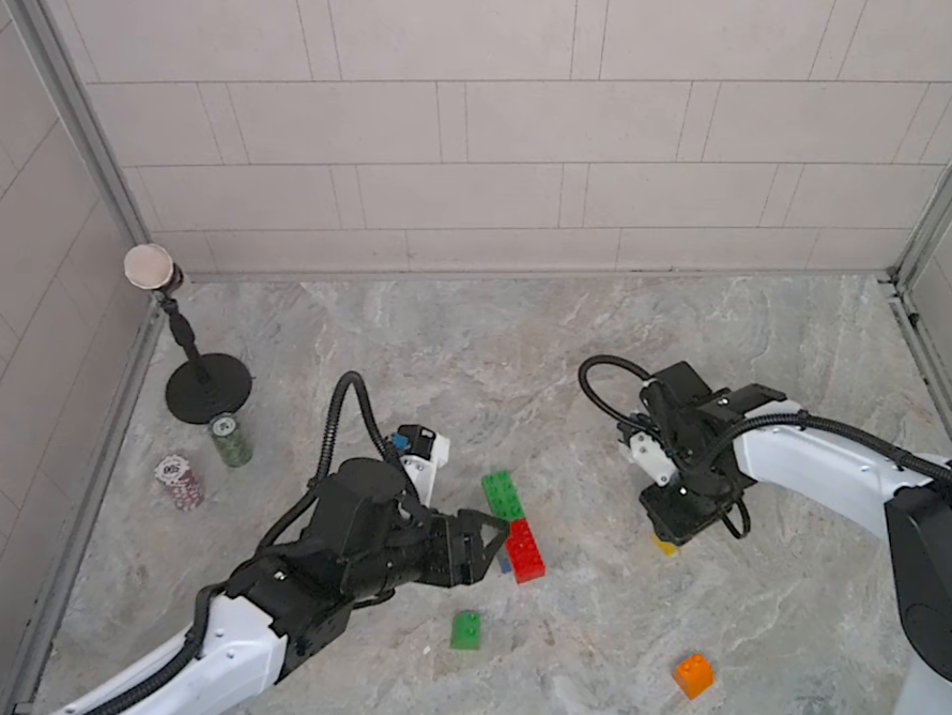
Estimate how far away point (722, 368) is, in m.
1.105
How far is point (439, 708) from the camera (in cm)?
81.8
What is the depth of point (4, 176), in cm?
89.3
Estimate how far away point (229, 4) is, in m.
0.927
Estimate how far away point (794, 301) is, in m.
1.184
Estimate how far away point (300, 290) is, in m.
1.186
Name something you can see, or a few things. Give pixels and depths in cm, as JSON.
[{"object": "black microphone stand", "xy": [208, 390], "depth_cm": 104.8}, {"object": "green can", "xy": [228, 434], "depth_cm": 95.2}, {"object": "small green lego brick", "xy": [465, 632], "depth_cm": 84.8}, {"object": "pink white small cup", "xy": [185, 488], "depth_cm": 92.0}, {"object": "orange square lego brick", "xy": [696, 675], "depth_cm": 82.3}]
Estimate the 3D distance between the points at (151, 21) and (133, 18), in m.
0.023
